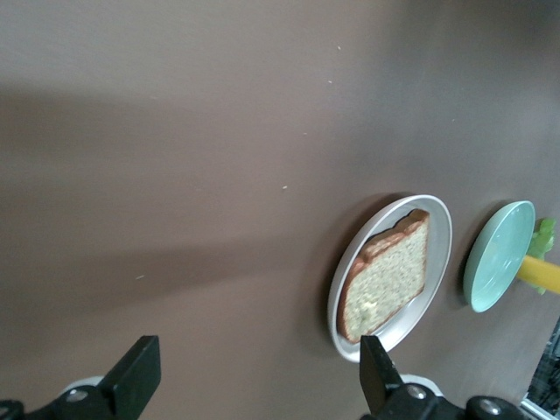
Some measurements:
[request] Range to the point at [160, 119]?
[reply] Approx. 19.7 centimeters.
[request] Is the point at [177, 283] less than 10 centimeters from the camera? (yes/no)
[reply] No.
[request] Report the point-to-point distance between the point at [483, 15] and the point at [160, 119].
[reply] Approx. 35.1 centimeters.
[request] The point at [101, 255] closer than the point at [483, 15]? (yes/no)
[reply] Yes.
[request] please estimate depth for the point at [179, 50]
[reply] Approx. 19.0 centimeters.
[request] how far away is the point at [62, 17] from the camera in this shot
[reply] Approx. 15.7 centimeters.
